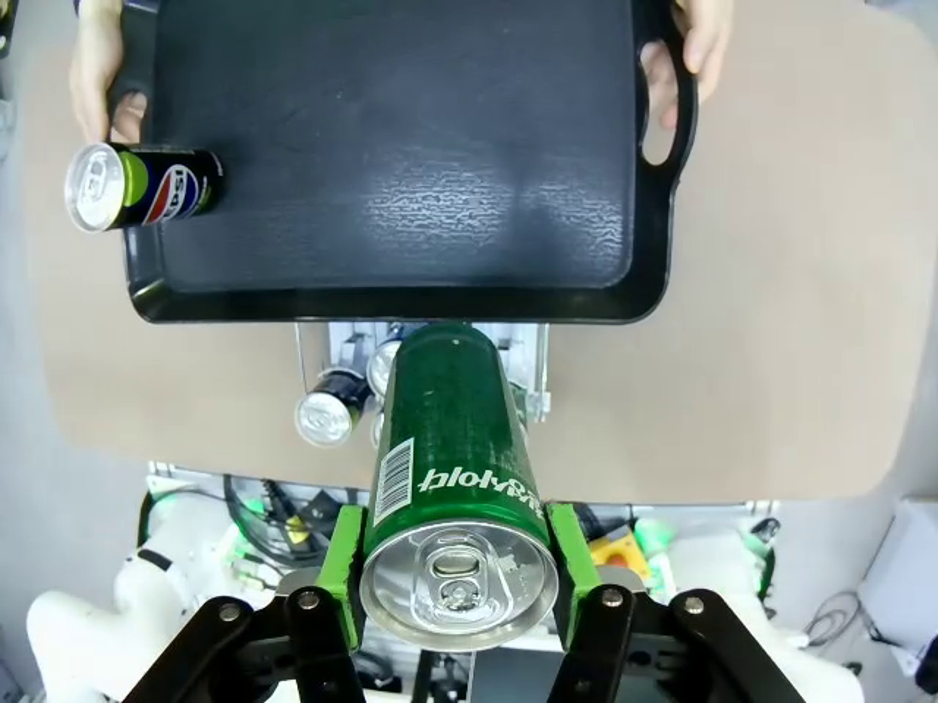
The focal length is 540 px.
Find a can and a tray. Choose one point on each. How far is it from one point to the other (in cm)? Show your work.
Can: at (460, 570), depth ≈ 11.2 cm
Tray: at (431, 157), depth ≈ 32.7 cm
Gap in the image plane ≈ 18.0 cm
Depth gap = 32.7 − 11.2 = 21.5 cm
Total distance = √(gap in the image plane² + depth gap²) = √(18.0² + 21.5²) = 28.0 cm
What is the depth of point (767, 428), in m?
0.534
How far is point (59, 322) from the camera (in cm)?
58.9
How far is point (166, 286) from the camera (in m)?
0.373
